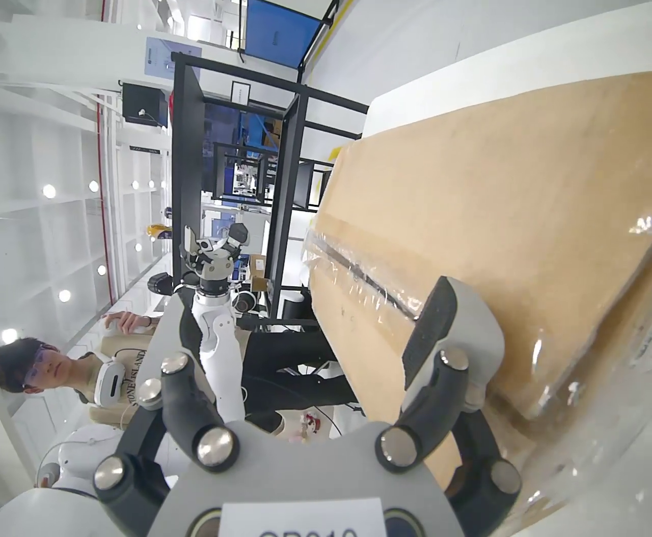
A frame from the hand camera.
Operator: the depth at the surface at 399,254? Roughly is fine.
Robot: That's 6 in.
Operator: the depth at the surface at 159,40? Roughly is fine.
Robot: That's 104 in.
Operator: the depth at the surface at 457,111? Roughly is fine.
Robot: That's 5 in.
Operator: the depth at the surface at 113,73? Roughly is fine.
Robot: That's 106 in.
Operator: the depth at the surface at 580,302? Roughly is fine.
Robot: That's 3 in.
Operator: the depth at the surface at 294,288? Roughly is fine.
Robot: That's 48 in.
